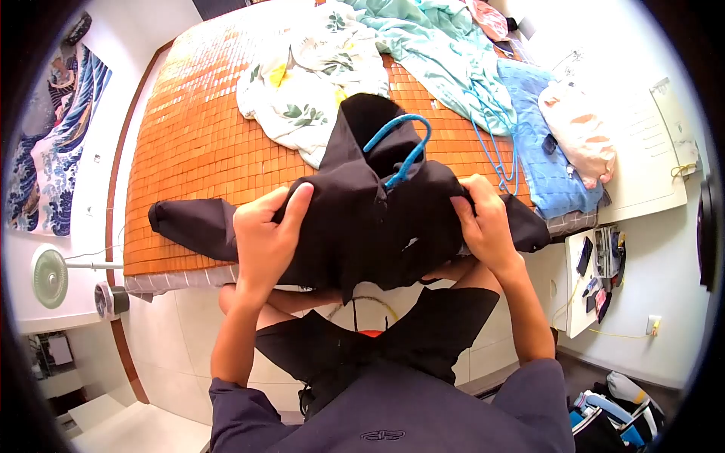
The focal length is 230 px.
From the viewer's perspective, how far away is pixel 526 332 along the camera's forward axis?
284 mm

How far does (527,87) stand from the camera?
603mm

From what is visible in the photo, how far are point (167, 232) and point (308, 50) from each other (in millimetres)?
748

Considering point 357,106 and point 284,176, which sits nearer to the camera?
point 357,106

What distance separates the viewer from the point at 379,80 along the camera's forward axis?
648 millimetres

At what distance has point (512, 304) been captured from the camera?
29.8 centimetres

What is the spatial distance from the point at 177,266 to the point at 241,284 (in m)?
0.54

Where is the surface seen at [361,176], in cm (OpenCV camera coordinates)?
(0.0, -5.8, 23.8)

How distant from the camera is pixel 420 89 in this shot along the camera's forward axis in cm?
67.0

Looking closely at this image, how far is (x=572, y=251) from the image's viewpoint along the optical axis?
0.63 meters

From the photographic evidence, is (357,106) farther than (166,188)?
No

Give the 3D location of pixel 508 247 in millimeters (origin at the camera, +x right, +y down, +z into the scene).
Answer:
(198, 20, 268)

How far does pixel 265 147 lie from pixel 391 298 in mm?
1020

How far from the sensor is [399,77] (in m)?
0.67

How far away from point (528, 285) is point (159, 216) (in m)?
0.92

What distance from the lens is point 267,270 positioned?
0.24 meters

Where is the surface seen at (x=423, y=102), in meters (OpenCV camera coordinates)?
(0.206, -0.431, 0.665)

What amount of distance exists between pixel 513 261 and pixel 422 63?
742 millimetres

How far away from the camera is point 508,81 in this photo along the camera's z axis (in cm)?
61.8

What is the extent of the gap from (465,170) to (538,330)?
1.667ft
